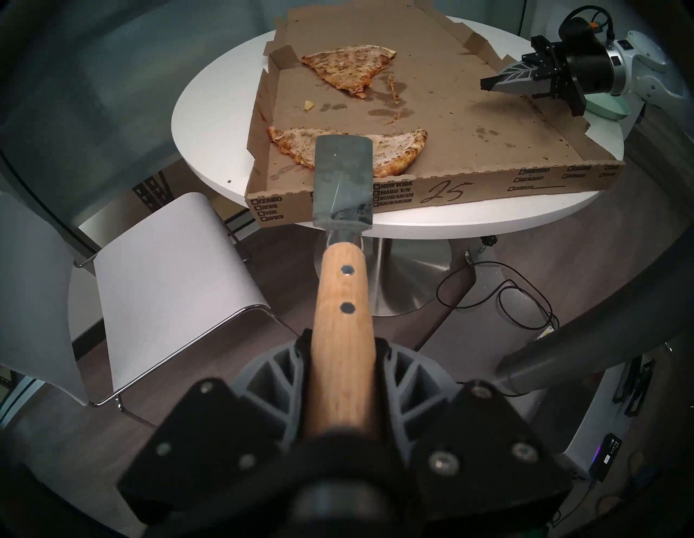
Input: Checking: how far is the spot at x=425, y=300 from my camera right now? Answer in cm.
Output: About 98.5 cm from the camera.
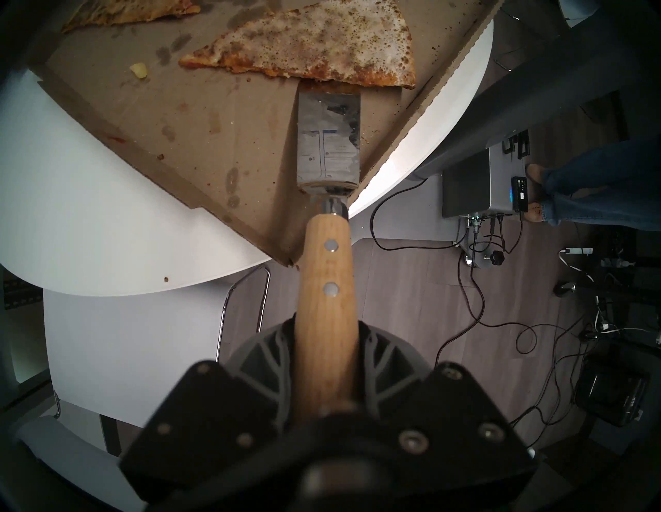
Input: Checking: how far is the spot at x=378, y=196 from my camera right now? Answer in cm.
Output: About 23.0 cm from the camera.
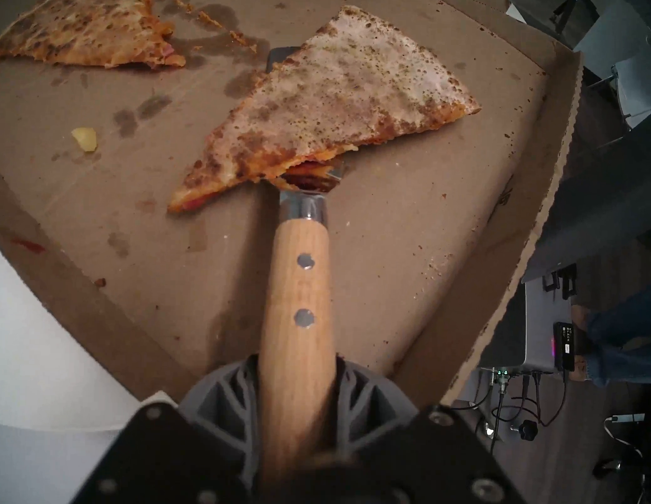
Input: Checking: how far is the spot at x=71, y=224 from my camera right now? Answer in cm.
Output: About 14.5 cm from the camera.
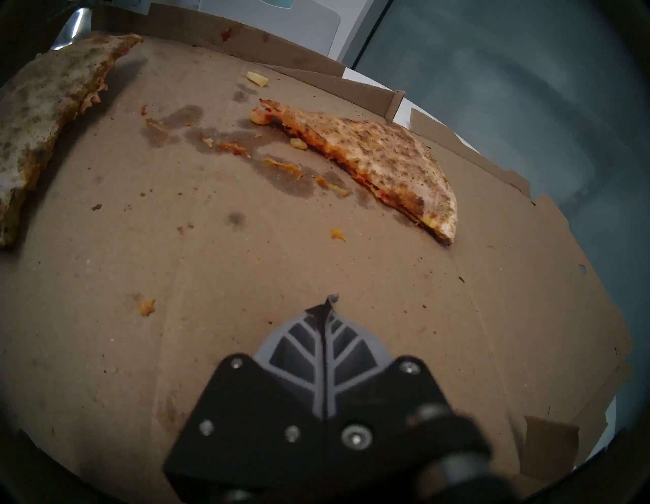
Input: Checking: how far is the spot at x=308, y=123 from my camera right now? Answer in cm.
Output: About 20.4 cm from the camera.
